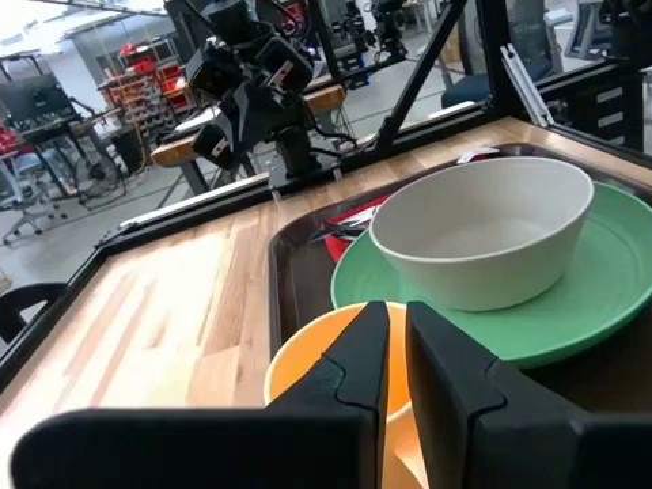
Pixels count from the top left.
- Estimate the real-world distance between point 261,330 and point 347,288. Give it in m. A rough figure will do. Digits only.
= 0.10
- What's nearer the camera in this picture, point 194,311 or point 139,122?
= point 194,311
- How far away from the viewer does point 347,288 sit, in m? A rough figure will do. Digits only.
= 0.38
